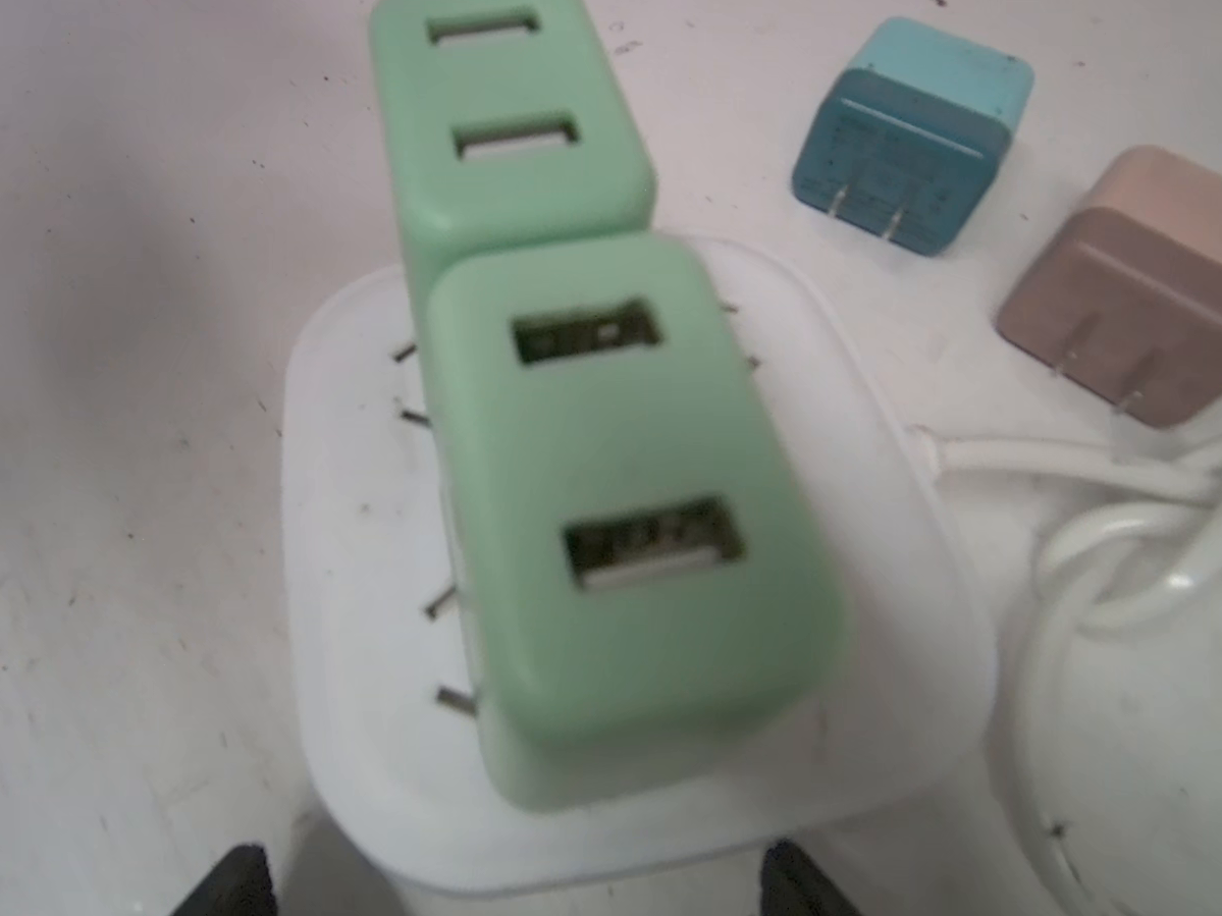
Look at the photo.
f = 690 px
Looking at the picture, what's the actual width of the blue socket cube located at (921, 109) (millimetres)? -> 39 mm
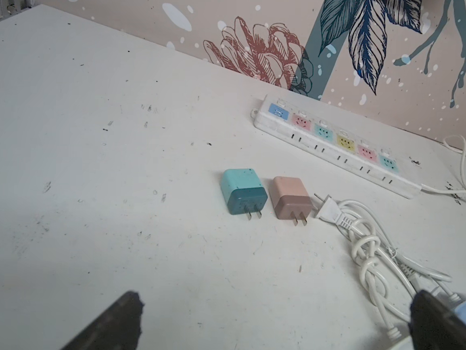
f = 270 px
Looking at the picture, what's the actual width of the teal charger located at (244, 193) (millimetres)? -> 48 mm
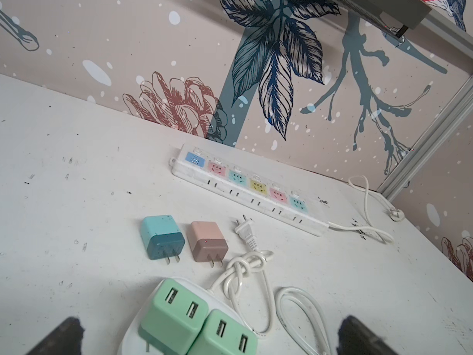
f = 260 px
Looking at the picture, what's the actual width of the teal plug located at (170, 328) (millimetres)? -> 38 mm
